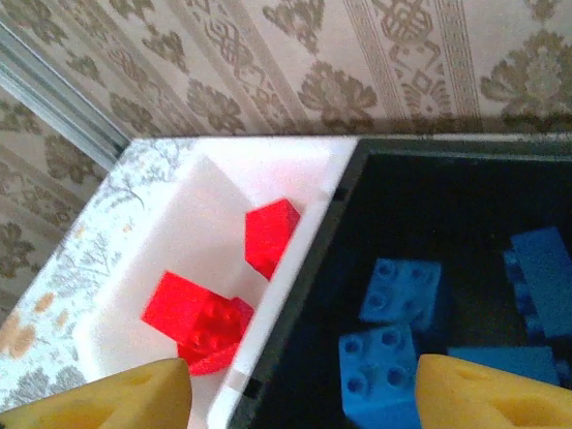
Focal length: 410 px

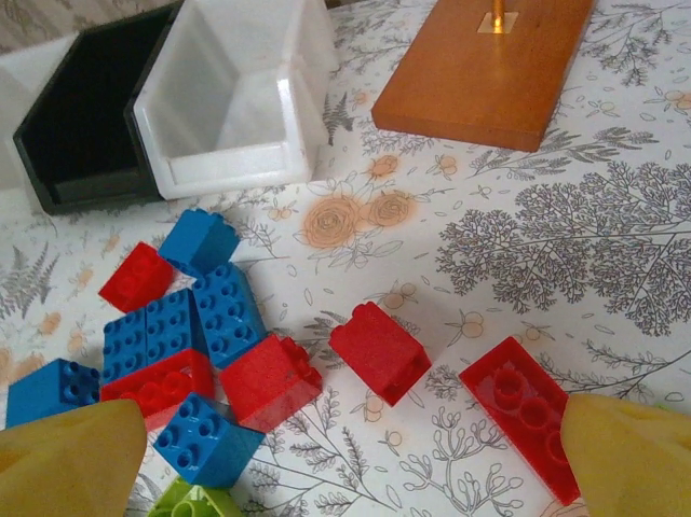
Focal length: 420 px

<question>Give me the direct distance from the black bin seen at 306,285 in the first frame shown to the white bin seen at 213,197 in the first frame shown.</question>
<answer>12.6 centimeters</answer>
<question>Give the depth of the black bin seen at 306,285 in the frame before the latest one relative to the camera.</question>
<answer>16.4 centimeters</answer>
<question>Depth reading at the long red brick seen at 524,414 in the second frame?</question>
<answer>18.1 centimeters</answer>
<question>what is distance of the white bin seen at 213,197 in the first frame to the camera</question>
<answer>26.9 centimeters</answer>
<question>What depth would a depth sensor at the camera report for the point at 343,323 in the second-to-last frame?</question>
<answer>18.1 centimeters</answer>
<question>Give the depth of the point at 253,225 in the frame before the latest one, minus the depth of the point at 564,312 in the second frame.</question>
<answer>4.7 centimeters</answer>
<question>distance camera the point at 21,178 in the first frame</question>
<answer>48.7 centimeters</answer>
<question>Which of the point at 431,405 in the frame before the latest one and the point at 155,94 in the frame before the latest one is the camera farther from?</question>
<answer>The point at 155,94 in the frame before the latest one</answer>
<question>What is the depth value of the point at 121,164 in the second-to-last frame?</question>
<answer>48.2 centimeters</answer>
